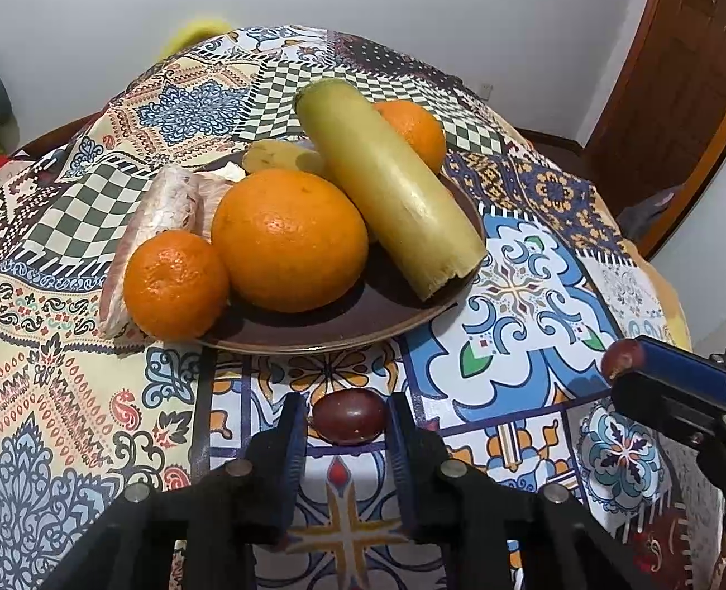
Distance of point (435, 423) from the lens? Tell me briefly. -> The distance between the lens and point (435, 423) is 0.12 m.
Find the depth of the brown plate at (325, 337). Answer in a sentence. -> The brown plate at (325, 337) is at a depth of 0.12 m.
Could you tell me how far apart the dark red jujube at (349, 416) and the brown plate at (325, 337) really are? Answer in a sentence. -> A string stretched from the dark red jujube at (349, 416) to the brown plate at (325, 337) would measure 0.03 m.
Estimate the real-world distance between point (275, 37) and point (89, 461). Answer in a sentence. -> In the real scene, point (275, 37) and point (89, 461) are separated by 0.54 m, point to point.
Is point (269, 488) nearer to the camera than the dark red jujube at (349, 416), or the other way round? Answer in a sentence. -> From the camera's viewpoint, the closer of the dark red jujube at (349, 416) and point (269, 488) is point (269, 488).
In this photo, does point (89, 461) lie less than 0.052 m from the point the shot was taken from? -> no
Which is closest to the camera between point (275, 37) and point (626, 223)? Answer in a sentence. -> Of point (275, 37) and point (626, 223), the lower depth value goes to point (275, 37).
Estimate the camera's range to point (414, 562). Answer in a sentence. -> From where the picture was taken, point (414, 562) is about 0.09 m away.
